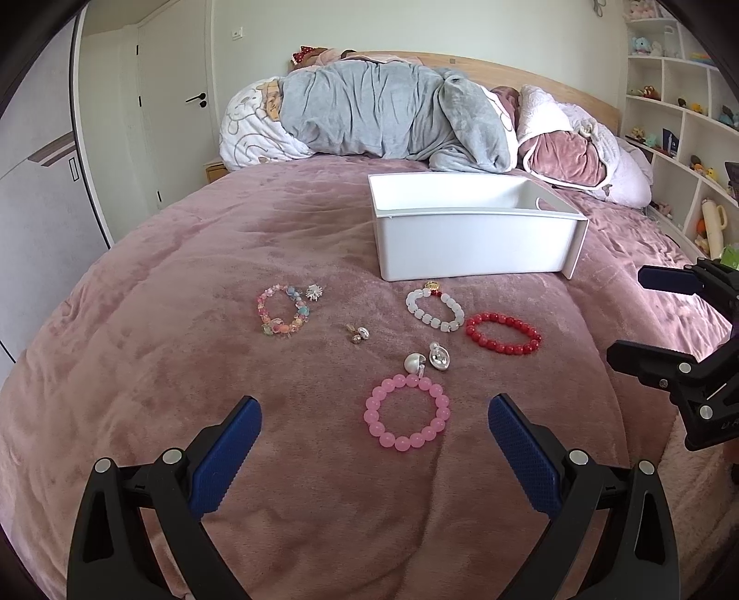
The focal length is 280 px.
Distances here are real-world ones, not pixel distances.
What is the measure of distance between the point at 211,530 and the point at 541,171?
47.02 inches

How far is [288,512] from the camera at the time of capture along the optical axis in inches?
6.34

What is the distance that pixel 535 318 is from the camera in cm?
27.9

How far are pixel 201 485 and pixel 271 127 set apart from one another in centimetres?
104.8

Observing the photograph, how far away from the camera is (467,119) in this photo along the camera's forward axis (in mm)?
667

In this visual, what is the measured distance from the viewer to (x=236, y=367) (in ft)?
0.83

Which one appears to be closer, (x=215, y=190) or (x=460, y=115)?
(x=215, y=190)

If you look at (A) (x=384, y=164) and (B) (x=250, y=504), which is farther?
(A) (x=384, y=164)

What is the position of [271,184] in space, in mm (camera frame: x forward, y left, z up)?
(671, 272, 363)

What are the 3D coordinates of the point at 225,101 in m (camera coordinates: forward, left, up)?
(1.254, 0.959, 1.420)

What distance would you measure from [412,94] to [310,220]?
0.69 m

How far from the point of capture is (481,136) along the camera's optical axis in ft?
2.23

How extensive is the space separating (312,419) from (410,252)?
0.22 m

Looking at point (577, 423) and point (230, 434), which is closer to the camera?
point (230, 434)

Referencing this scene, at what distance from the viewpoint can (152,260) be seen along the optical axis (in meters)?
0.38

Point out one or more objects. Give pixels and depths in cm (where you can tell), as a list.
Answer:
- pink bead bracelet (408, 412)
- white bin (471, 240): 31.8 cm
- plush bedspread (185, 369): 24.2 cm

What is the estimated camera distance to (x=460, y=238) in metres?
0.32

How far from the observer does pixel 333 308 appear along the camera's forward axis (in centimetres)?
31.5
